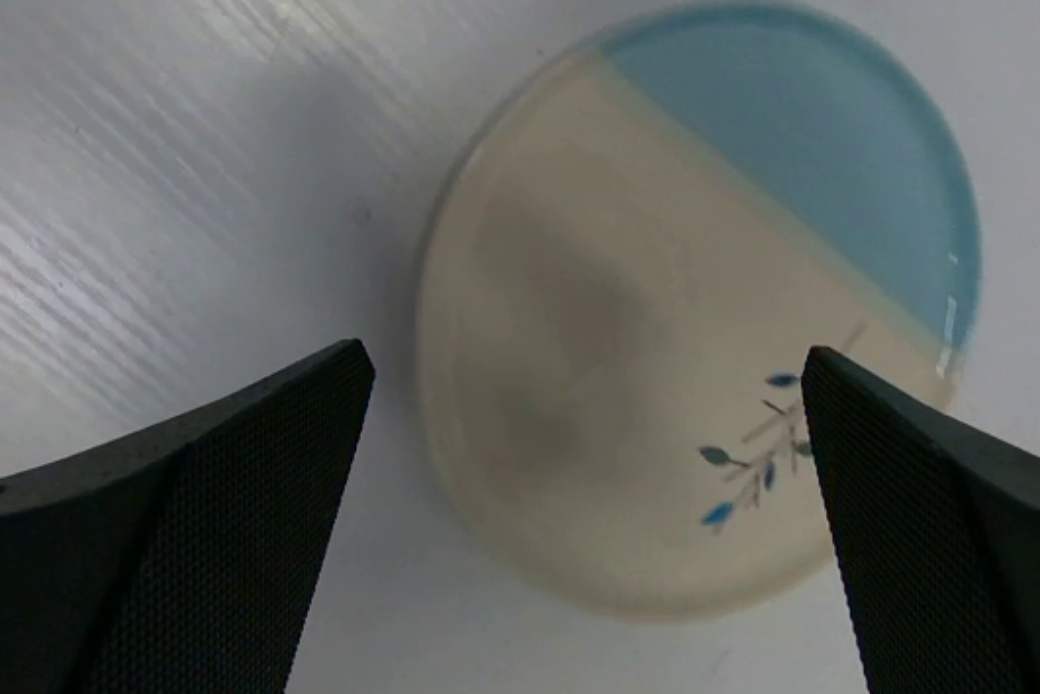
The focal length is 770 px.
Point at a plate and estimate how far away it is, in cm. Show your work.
Position in the image: (725, 189)
Endpoints: (499, 553), (882, 48)
Size in pixels = sqrt((882 - 499)^2 + (553 - 48)^2) = 634 px
Physical size ≈ 20.5 cm
Depth = focal length * physical size / size in pixels = 770 * 20.5 / 634 = 24.9 cm
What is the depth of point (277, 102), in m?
0.195
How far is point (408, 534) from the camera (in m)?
0.233
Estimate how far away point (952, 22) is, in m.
0.265
